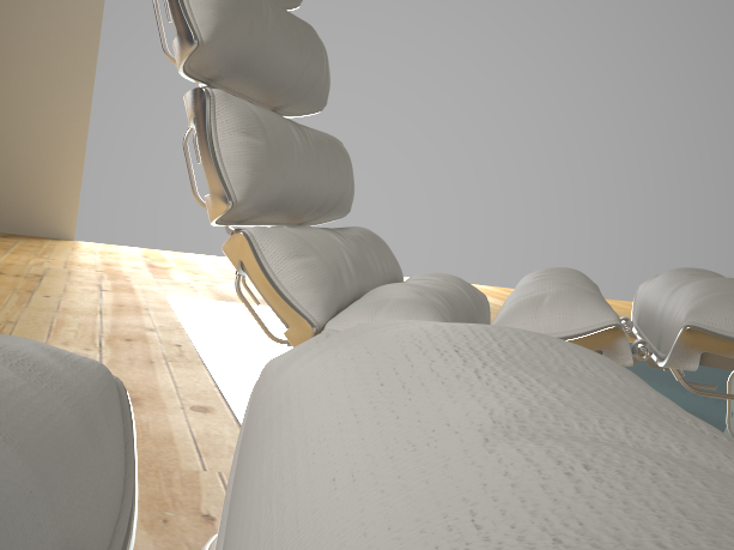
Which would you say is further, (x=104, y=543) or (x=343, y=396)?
(x=104, y=543)

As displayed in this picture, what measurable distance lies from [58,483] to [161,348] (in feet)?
8.15

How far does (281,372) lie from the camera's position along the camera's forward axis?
1.12 feet

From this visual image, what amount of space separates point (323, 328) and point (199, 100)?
0.25m

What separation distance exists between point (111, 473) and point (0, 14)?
6368 millimetres

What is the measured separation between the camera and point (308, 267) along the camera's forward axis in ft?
3.33

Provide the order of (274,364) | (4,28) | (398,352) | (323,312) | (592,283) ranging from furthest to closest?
(4,28)
(592,283)
(323,312)
(274,364)
(398,352)

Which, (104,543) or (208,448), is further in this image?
(208,448)

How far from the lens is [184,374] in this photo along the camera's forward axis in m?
2.39

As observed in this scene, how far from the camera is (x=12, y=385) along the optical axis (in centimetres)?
29

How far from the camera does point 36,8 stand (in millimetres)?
6178

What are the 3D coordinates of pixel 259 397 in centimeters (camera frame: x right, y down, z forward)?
(-3, 4, 35)

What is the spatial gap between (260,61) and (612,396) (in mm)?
1011

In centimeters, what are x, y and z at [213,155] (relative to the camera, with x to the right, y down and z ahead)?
(-15, -11, 100)

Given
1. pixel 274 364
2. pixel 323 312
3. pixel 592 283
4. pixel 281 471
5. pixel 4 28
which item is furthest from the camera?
pixel 4 28

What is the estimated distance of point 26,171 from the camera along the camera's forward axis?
246 inches

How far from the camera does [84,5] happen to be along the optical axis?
625 centimetres

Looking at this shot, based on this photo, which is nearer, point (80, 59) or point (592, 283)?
point (592, 283)

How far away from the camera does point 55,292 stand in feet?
11.8

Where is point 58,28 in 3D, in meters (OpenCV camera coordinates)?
(-1.86, -1.48, 6.22)

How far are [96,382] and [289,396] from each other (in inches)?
4.1

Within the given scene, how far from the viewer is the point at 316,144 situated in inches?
50.4

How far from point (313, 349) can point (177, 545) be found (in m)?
1.01
